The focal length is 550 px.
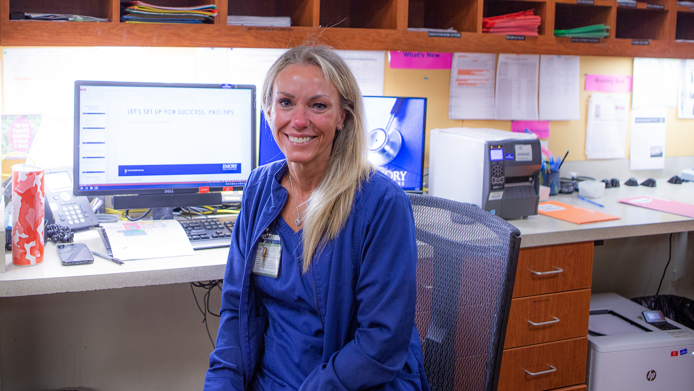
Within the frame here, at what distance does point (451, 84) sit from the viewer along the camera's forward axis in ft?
8.41

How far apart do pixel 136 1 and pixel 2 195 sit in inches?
32.5

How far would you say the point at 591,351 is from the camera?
80.1 inches

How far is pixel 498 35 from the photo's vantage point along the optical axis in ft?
7.45

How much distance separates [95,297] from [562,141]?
89.5 inches

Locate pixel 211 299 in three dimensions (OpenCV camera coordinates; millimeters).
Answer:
(-554, 427, 2266)

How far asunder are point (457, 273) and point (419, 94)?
4.59ft

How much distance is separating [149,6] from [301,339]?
50.0 inches

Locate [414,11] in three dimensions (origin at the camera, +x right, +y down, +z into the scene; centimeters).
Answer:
(30, -82, 246)

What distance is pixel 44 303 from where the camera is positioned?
2022mm

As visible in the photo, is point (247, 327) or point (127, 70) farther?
point (127, 70)

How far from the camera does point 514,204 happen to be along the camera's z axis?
2.07 m

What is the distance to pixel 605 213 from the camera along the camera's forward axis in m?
2.20

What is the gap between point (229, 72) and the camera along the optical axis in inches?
87.4

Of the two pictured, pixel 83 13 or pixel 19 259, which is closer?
pixel 19 259

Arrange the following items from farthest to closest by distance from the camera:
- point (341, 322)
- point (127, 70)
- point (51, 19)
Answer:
point (127, 70) → point (51, 19) → point (341, 322)

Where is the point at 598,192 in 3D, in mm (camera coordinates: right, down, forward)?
(1138, -14, 2503)

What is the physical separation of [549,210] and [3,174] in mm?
2074

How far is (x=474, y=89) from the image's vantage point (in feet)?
8.51

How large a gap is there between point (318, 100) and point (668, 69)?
2.53m

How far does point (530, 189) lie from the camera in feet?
6.89

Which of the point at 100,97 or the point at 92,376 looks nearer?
the point at 100,97

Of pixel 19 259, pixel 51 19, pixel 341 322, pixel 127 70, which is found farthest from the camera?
pixel 127 70
